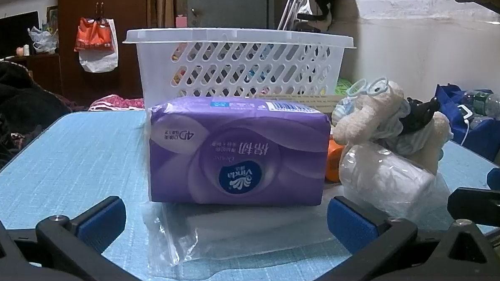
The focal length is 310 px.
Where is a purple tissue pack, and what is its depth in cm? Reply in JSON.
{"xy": [238, 151], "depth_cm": 19.6}
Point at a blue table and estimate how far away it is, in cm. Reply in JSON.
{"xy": [66, 166], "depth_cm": 28.3}
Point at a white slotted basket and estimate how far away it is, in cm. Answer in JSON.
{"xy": [240, 65], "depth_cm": 33.2}
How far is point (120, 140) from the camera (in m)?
0.355
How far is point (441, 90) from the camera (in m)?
0.705
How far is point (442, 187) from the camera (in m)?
0.240
